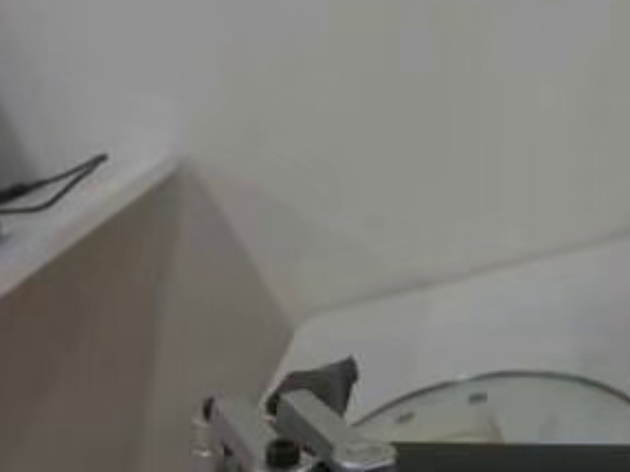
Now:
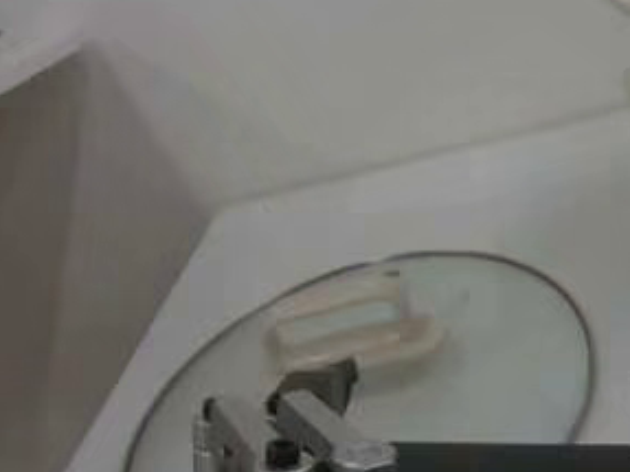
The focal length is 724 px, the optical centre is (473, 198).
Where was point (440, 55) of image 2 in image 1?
[519, 168]
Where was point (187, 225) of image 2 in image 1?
[273, 334]
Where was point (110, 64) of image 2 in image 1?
[206, 183]
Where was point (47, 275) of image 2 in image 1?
[140, 383]
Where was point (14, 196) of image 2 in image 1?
[113, 307]
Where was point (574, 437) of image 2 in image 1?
out of view
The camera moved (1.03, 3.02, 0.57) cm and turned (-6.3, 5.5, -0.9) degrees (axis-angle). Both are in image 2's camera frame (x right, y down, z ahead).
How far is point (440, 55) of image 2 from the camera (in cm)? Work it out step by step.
Same point in image 1: (519, 168)
Lens distortion: small
Corrected for the turn = (519, 168) rotated by (6.3, -5.5, 0.9) degrees = (451, 88)
Disparity in y = 88 − 55 = 33 px
Pixels from centre = 88 − 198 = -110 px
Depth = (focal length × move down − pixels from centre × move ahead) ÷ disparity = (724 × 3.02 − (-110) × 0.57) ÷ 33 = (2186.48 − (-62.7)) ÷ 33 = 2249.18 ÷ 33 = 68.2 cm
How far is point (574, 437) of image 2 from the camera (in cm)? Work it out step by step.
Same point in image 1: out of view, so can't triangulate
Depth by eye ≈ 36.8 cm
